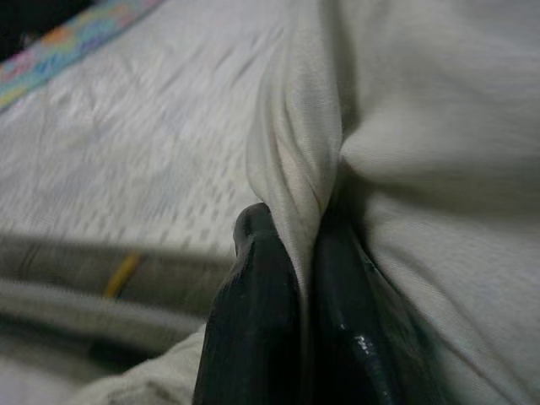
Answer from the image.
Give the 3D distance separating the spot at pixel x=342, y=137 and the spot at pixel x=52, y=248. [cm] Round it. -> 39 centimetres.
Taking 10 centimetres as the threshold, is the spot at pixel x=342, y=137 beyond it from the camera? (Y/N) -> N.
Check which of the spot at pixel x=447, y=266 and the spot at pixel x=141, y=155 is farther from the camera. -> The spot at pixel x=141, y=155.
